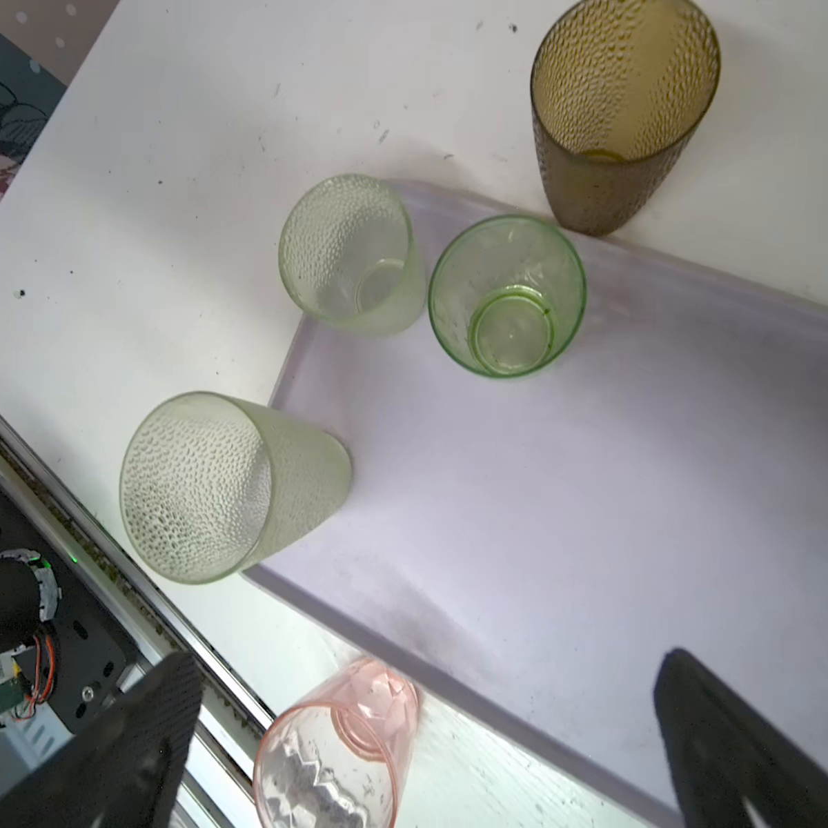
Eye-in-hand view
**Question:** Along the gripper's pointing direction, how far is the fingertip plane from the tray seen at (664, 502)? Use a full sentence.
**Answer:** The gripper's remaining advance to be level with the tray seen at (664, 502) is 5.9 in.

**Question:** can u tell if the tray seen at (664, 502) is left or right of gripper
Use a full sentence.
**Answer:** Compared with the jaws, the tray seen at (664, 502) is off to the right.

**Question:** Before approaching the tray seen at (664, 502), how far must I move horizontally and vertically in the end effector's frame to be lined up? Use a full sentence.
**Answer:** The alignment correction needed for the tray seen at (664, 502) in the tool frame is 5.4 in to the right and 3.1 in down.

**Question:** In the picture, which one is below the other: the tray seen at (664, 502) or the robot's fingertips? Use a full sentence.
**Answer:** The robot's fingertips appear below the tray seen at (664, 502) in the picture.

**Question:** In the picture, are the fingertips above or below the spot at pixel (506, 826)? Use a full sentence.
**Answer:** The fingertips appear above the spot at pixel (506, 826) in the picture.

